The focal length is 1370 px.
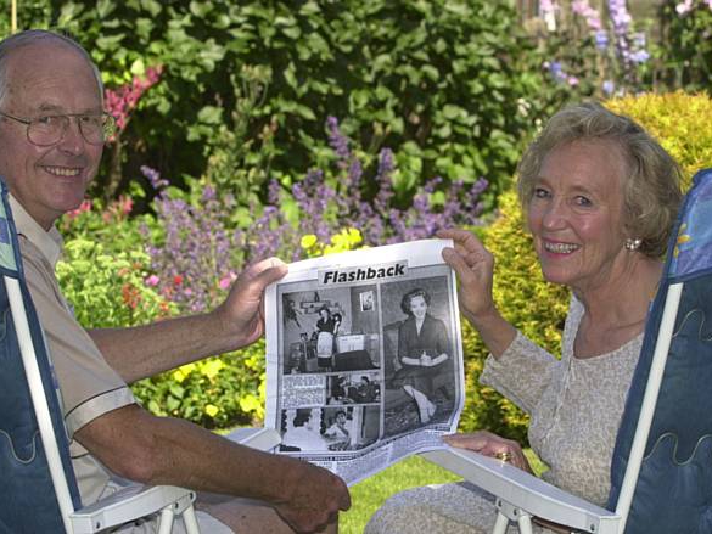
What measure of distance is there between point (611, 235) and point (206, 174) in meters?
4.57

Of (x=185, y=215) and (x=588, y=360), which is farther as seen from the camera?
(x=185, y=215)

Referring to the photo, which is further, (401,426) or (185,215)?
(185,215)

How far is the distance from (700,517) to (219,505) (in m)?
0.92

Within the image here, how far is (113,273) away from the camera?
5.35 meters

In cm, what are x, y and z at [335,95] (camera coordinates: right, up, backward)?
(-11, 92, -730)

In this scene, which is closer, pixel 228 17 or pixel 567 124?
pixel 567 124

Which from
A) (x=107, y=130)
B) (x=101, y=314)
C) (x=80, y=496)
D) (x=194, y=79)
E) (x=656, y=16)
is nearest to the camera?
(x=80, y=496)

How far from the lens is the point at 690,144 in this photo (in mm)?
4805

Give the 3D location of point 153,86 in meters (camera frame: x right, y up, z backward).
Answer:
(-1.02, 0.91, -6.91)

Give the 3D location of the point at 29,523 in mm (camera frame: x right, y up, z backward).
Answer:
(-517, -407, -2165)

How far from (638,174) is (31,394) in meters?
1.26

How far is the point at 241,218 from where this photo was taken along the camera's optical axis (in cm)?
650

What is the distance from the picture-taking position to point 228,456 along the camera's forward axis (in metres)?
2.37

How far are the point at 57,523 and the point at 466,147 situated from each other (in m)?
5.58

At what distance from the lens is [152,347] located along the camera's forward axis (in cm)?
296

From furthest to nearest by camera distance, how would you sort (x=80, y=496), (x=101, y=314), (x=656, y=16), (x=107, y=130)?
1. (x=656, y=16)
2. (x=101, y=314)
3. (x=107, y=130)
4. (x=80, y=496)

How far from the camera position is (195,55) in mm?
6858

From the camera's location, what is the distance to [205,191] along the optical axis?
20.0ft

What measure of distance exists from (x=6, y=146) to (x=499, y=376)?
113 cm

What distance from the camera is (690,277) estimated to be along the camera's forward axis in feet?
7.15

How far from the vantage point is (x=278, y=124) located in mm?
7224

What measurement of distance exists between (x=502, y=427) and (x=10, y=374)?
3.44m
